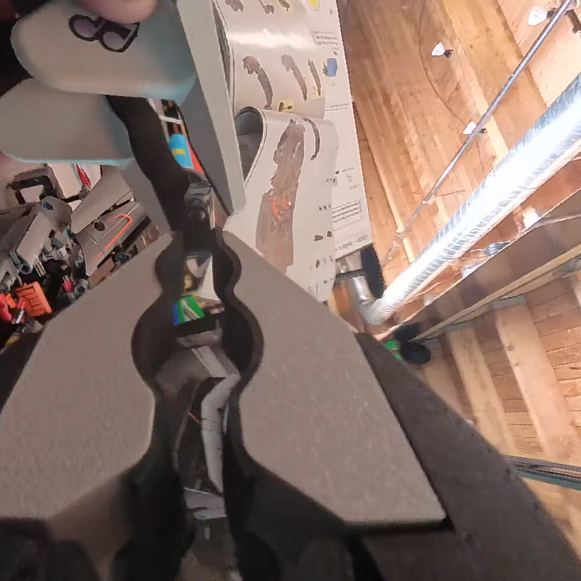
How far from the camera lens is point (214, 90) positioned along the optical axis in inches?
5.77

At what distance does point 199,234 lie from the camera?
140 millimetres

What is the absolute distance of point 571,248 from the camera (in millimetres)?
3336

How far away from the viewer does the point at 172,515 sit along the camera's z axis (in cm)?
28.2

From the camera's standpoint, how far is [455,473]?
0.07 meters

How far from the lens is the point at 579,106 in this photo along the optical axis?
252.3cm

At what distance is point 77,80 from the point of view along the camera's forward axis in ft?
0.42

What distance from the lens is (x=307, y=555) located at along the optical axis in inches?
2.41

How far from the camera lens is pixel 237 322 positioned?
10.4 cm

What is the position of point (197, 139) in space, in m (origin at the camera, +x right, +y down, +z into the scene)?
(-0.030, -0.047, 0.152)

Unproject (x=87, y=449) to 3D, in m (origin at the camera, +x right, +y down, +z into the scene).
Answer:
(-0.030, 0.023, 0.068)

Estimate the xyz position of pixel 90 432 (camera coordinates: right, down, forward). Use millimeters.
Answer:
(-30, 21, 70)
